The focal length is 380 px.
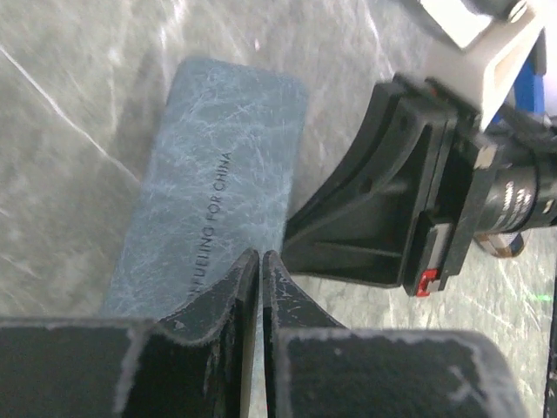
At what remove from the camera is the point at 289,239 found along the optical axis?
7.78 inches

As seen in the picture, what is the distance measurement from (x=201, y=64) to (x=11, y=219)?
0.113m

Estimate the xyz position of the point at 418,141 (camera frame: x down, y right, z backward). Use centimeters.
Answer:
(-2.9, 6.1, -16.3)

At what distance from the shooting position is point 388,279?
0.205 m

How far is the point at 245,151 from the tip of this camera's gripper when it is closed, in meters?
0.052

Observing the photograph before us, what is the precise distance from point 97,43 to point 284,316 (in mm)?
184

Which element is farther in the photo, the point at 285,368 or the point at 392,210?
the point at 392,210

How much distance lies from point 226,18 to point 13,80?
131mm

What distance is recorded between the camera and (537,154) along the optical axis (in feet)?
0.585

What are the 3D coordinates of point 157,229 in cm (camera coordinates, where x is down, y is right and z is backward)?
(0.9, -5.1, -15.7)

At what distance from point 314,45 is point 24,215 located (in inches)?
8.75

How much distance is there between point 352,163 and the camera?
19.1cm

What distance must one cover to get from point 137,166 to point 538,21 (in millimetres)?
186

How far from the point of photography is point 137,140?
0.198 metres

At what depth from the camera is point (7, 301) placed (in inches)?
6.13

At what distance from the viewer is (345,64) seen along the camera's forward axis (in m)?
0.299

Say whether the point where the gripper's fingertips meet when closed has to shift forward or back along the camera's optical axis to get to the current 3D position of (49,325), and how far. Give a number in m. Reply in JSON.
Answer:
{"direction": "back", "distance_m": 0.115}

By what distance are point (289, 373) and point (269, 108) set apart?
0.542 ft

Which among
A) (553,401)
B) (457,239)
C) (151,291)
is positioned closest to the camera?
(151,291)

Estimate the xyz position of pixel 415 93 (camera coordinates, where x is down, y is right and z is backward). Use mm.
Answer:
(-53, 63, -171)

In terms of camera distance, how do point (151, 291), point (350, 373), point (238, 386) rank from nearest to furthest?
1. point (350, 373)
2. point (238, 386)
3. point (151, 291)

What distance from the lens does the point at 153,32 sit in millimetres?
212

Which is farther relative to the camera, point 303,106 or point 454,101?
point 303,106

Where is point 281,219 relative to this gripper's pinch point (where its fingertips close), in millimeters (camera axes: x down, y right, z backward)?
(-14, 8, -19)

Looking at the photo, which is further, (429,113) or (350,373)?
(429,113)

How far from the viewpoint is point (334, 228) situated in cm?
19.6

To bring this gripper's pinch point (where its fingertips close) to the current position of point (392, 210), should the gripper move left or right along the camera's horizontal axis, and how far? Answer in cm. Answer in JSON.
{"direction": "right", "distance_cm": 6.5}
